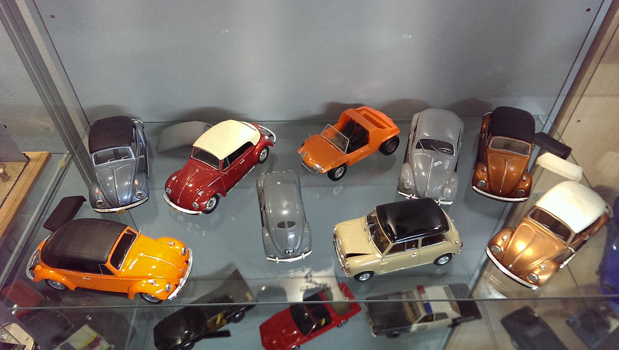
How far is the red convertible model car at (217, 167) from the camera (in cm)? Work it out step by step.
Edges: (157, 143), (274, 143)
Real span ≈ 19.1 cm
Apparent span = 274 - 157 = 117 px
Focal length ≈ 460 px
Depth = focal length · real span / apparent span = 460 · 19.1 / 117 = 75.1 cm
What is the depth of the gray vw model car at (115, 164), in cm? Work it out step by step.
Edges: (118, 116), (119, 210)
Real span ≈ 15.6 cm
Apparent span = √((119 - 118)² + (210 - 116)²) = 94 px
Depth = focal length · real span / apparent span = 460 · 15.6 / 94 = 76.3 cm
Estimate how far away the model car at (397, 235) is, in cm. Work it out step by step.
Edges: (334, 249), (454, 225)
Real span ≈ 17.2 cm
Apparent span = √((454 - 334)² + (249 - 225)²) = 122 px
Depth = focal length · real span / apparent span = 460 · 17.2 / 122 = 64.9 cm
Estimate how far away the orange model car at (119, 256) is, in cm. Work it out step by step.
Edges: (43, 225), (181, 289)
Real span ≈ 20.5 cm
Apparent span = √((181 - 43)² + (289 - 225)²) = 152 px
Depth = focal length · real span / apparent span = 460 · 20.5 / 152 = 62.0 cm
